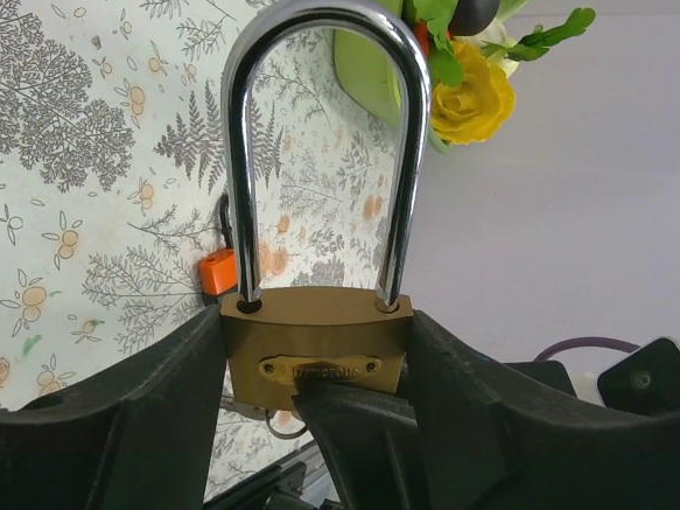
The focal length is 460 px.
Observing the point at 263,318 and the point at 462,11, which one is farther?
the point at 462,11

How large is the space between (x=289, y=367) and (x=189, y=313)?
0.243 meters

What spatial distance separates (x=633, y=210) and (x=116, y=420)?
2.537ft

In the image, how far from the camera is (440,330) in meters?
0.122

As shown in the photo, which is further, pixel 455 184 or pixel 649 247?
pixel 455 184

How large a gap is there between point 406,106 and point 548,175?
0.704 metres

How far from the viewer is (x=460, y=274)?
30.04 inches

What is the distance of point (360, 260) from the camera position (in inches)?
27.10

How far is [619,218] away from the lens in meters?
0.686

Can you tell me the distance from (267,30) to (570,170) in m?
0.730

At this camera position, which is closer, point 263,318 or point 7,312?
point 263,318

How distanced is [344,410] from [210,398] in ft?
0.145

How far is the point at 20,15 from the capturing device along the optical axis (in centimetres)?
20.9

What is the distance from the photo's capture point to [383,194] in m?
0.720

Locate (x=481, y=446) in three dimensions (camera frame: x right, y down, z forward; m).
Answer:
(0.025, 0.034, 0.081)

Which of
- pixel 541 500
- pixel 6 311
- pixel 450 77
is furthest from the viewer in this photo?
pixel 450 77

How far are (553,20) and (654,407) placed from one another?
73.6cm

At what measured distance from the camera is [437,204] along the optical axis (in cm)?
78.7

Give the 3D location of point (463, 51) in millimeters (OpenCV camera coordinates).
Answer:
(145, -239, 547)

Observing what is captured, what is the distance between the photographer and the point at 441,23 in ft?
1.314

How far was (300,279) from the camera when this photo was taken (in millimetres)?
523

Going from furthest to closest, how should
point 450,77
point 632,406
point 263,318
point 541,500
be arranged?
point 450,77, point 632,406, point 263,318, point 541,500

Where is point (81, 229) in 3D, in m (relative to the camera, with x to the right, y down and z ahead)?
(-0.150, -0.015, 0.258)
